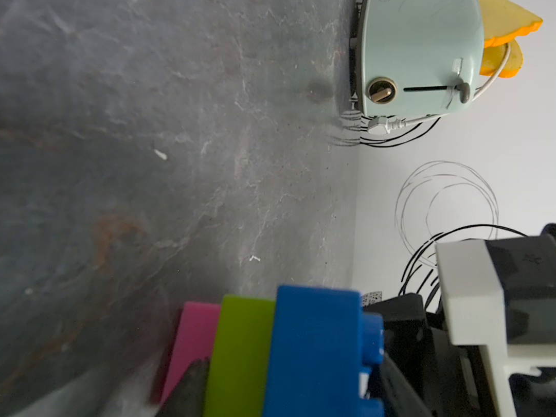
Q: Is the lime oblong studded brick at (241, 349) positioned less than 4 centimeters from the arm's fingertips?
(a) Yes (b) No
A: (a) Yes
